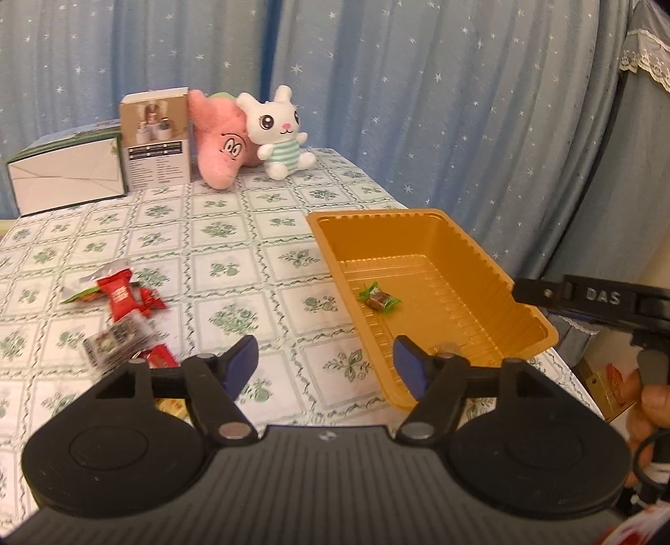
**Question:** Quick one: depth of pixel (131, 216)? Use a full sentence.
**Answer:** The depth of pixel (131, 216) is 45 cm.

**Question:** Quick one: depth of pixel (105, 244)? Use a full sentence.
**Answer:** The depth of pixel (105, 244) is 38 cm.

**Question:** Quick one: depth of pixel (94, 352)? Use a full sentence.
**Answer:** The depth of pixel (94, 352) is 23 cm.

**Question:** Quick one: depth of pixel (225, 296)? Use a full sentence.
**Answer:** The depth of pixel (225, 296) is 35 cm.

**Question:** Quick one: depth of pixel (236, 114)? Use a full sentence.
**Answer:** The depth of pixel (236, 114) is 54 cm.

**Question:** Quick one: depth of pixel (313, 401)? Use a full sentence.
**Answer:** The depth of pixel (313, 401) is 26 cm.

